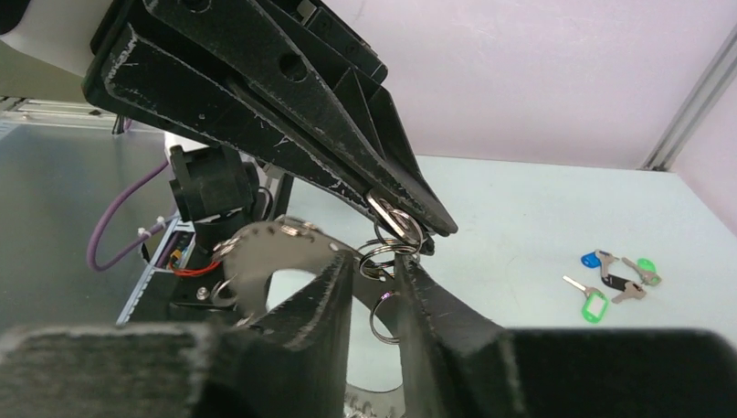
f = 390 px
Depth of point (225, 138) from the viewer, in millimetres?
135 millimetres
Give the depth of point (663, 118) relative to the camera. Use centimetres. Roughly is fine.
72 centimetres
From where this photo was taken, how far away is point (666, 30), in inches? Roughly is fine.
24 inches
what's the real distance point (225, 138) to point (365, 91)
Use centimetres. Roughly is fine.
7 centimetres
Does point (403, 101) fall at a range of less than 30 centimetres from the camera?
No
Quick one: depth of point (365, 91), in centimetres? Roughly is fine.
17 centimetres
